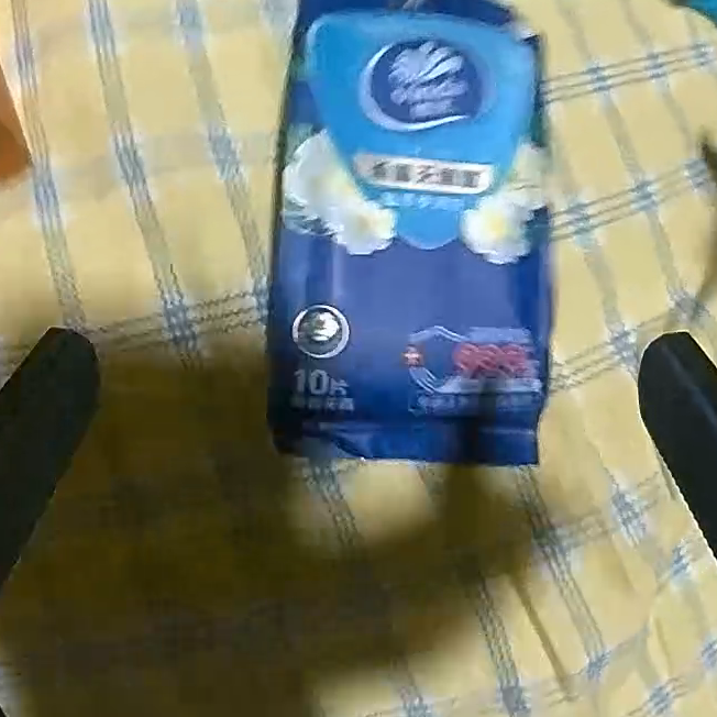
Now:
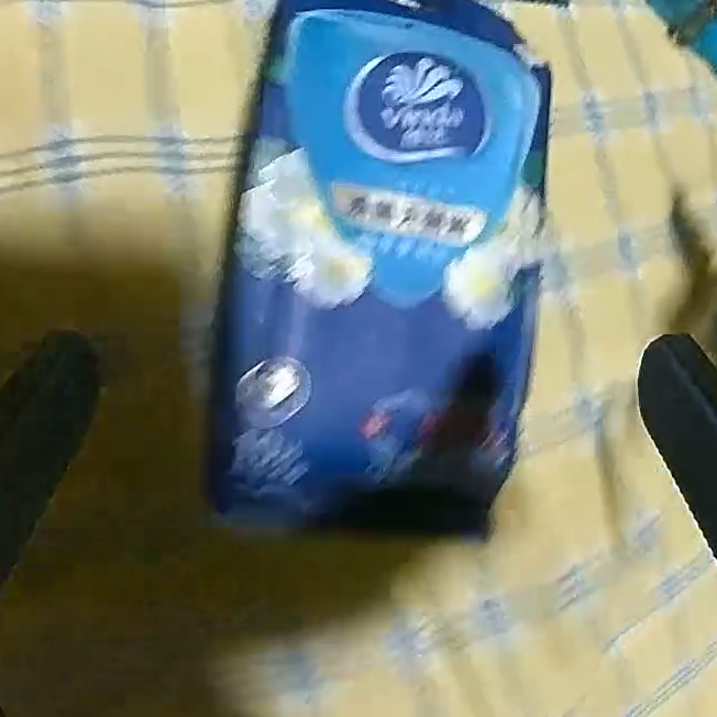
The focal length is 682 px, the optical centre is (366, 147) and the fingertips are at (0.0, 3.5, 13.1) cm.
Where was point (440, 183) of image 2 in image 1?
[449, 145]
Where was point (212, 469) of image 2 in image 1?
[278, 408]
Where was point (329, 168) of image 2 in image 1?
[351, 142]
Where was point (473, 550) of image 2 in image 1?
[524, 476]
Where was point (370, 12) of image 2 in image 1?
[374, 11]
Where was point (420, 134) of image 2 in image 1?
[428, 106]
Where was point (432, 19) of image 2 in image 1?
[430, 9]
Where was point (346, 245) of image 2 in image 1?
[372, 204]
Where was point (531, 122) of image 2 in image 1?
[529, 86]
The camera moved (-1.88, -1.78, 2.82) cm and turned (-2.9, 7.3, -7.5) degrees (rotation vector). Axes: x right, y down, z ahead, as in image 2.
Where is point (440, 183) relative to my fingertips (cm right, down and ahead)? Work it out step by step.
In image 1: (449, 145)
Lens distortion: small
Without the rotation = (449, 145) rotated by (2.9, -7.3, 7.5) degrees = (364, 116)
Disparity in x = 364 - 440 = -76 px
Pixels from centre = 364 - 366 = -2 px
Depth = (focal length * move right - pixels from centre * move ahead) / disparity = (682 * (-1.88) - (-2) * 2.82) / (-76) = (-1282.16 - (-5.64)) / (-76) = -1276.52 / (-76) = 16.8 cm
Right of the camera = (x - centre x) * depth / focal length = (440 - 366) * 16.8 / 682 = 1.8 cm
Down from the camera = (y - centre y) * depth / focal length = (183 - 147) * 16.8 / 682 = 0.9 cm
Offset = (right, down, depth) - fingertips = (1.8, 0.9, 16.8) - (0.0, 3.5, 13.1) = (1.8, -2.6, 3.7) cm
Between the fingers? no
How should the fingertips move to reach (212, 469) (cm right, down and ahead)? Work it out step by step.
In image 1: (278, 408)
Lens distortion: too large to triangulate
Estimated depth ≈ 13.9 cm
Right of the camera ≈ -3.5 cm
Down from the camera ≈ 7.3 cm
Offset = (right, down, depth) - fingertips = (-3.5, 7.3, 13.9) - (0.0, 3.5, 13.1) = (-3.5, 3.8, 0.8) cm
Between the fingers? no
